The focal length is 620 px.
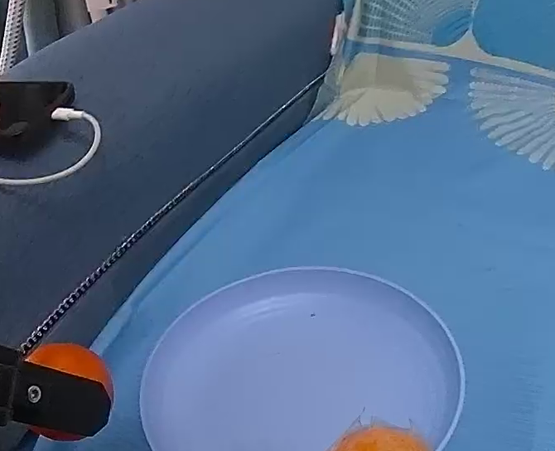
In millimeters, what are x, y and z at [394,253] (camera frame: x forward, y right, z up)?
(488, 93, -22)

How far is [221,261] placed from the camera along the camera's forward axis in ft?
1.616

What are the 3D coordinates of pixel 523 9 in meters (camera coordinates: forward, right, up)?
(0.628, 0.262, 0.252)

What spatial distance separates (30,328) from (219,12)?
14.17 inches

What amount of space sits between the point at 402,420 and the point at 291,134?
386 millimetres

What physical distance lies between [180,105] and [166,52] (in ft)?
0.188

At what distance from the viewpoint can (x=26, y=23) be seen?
876mm

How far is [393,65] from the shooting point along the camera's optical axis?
0.713m

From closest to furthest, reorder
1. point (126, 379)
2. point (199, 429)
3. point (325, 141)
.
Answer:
point (199, 429) → point (126, 379) → point (325, 141)

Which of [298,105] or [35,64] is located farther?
[298,105]

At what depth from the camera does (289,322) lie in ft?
1.409

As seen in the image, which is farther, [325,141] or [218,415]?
[325,141]

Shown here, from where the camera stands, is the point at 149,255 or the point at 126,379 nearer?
the point at 126,379

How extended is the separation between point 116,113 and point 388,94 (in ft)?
1.175

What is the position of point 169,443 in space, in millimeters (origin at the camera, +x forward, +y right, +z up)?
(351, -68, -127)

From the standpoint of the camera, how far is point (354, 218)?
532 millimetres

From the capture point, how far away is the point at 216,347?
0.415 meters

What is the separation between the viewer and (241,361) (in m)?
0.406

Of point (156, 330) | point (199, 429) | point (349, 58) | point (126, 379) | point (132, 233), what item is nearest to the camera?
point (199, 429)

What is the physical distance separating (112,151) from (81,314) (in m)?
0.119

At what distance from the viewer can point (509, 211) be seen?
51.4 centimetres

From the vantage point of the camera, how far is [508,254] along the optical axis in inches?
18.57

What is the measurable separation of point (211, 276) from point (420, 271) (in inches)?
6.35
